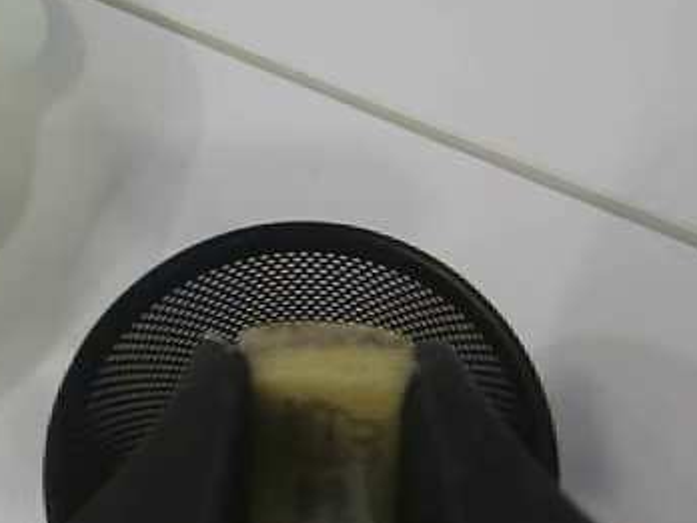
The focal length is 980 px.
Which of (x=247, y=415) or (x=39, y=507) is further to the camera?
(x=39, y=507)

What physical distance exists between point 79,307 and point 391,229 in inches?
3.86

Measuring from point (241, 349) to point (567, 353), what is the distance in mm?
189

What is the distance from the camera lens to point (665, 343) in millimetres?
291

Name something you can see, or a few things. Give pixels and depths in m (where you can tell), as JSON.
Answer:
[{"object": "yellowish eraser", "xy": [325, 471], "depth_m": 0.110}, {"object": "black mesh pen holder", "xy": [117, 341]}]

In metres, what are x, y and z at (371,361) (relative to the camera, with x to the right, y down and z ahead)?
(0.002, 0.011, 0.109)

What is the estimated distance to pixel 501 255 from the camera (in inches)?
12.02

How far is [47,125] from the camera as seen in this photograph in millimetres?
333

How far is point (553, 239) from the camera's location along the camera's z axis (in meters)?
0.309

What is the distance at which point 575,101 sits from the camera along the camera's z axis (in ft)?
1.108

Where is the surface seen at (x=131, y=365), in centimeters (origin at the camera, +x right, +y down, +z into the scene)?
(-3.9, 1.9, 18.1)

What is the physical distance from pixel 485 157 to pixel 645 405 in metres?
0.094

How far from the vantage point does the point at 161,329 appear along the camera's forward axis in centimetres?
18.4

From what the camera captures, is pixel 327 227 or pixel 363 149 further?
pixel 363 149

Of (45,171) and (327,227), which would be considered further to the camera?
(45,171)

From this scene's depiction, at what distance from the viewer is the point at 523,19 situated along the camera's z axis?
1.174 feet

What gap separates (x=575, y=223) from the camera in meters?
0.312

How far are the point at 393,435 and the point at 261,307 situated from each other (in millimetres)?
89
